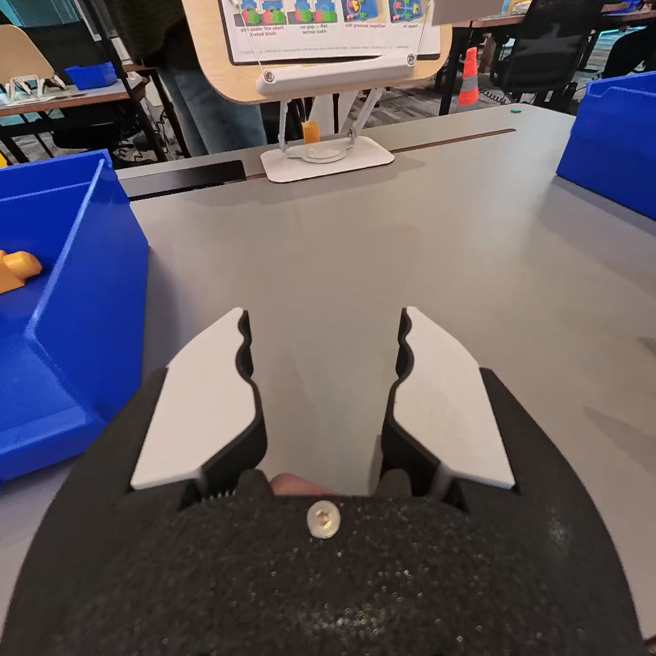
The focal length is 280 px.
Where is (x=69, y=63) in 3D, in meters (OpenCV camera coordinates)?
(-1.751, -1.795, 1.867)

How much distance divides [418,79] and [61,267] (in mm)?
481

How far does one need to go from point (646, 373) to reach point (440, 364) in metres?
0.214

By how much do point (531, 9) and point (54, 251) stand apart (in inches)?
117.73

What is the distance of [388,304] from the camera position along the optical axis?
0.255 metres

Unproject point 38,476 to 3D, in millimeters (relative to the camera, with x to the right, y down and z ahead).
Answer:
(-185, 95, 176)

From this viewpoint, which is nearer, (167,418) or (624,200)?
(167,418)

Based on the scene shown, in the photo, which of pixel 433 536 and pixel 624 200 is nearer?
pixel 433 536

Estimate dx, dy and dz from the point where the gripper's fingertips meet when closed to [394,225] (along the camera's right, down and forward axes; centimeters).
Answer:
(8.4, -11.9, 20.1)

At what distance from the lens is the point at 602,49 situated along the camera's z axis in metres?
3.985

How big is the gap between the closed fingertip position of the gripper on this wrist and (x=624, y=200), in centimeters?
43.0

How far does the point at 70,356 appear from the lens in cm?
13.7

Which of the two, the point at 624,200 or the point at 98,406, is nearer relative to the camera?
the point at 98,406

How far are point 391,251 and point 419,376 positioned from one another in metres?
0.250

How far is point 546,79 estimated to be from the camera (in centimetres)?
209.7

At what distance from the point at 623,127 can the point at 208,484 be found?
0.510 m

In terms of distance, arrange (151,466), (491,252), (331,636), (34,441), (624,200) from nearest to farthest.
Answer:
1. (331,636)
2. (151,466)
3. (34,441)
4. (491,252)
5. (624,200)

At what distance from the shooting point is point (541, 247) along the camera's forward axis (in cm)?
29.4

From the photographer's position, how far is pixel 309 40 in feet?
1.133

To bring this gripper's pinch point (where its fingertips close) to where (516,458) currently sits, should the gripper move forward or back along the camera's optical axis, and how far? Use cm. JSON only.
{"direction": "back", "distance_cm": 8.1}

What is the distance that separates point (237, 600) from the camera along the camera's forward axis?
40 millimetres

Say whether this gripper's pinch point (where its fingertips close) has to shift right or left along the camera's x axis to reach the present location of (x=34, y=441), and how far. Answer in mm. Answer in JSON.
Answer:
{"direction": "left", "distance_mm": 148}

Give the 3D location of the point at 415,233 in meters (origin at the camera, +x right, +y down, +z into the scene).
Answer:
(0.105, -0.112, 0.329)

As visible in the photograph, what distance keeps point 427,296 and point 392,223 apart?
138mm

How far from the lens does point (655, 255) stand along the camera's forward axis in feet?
0.893

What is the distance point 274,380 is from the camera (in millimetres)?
210

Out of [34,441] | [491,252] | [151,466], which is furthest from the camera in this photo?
[491,252]
